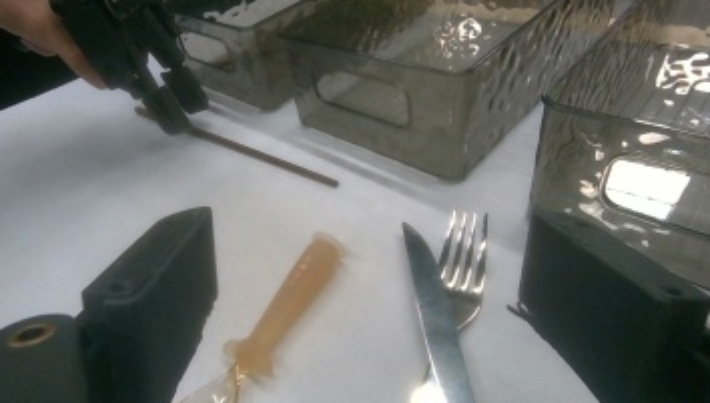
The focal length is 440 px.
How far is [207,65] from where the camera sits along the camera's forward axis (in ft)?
1.320

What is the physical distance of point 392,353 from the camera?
0.202m

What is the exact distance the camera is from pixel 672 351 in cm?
7.1

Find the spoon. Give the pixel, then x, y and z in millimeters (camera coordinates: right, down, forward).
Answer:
(285,313), at (-35, 56, 216)

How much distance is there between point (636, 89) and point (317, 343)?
0.987ft

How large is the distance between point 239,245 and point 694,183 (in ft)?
0.751

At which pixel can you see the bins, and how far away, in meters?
(446, 73), 0.234 meters

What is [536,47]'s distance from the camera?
0.958 ft

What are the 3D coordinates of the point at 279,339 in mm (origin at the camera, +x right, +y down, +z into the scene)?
(-37, 68, 212)

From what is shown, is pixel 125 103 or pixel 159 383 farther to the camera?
pixel 125 103

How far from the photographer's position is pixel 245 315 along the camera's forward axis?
22.5cm

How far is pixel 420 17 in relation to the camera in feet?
1.453

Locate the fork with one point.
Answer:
(466, 257)

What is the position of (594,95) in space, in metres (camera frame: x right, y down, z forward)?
(0.143, -0.064, 0.269)

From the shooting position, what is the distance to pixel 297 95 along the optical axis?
0.338 metres

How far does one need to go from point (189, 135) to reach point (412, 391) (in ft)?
0.933

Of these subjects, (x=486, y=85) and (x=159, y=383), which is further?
(x=486, y=85)

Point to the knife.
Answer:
(436, 333)

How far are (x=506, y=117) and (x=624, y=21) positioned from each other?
0.082m

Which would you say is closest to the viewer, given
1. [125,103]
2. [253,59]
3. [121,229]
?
[121,229]

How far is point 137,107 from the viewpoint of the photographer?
1.374ft
